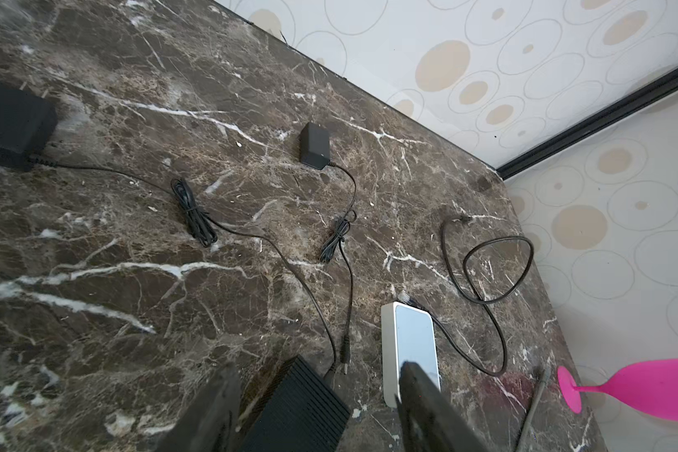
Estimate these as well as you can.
side offset from the fingertips to the switch at (294, 416)	left 0.02 m
measured depth of the switch at (294, 416)	0.23 m
the switch at (294, 416) vertical offset from gripper line, gripper frame	down 0.15 m
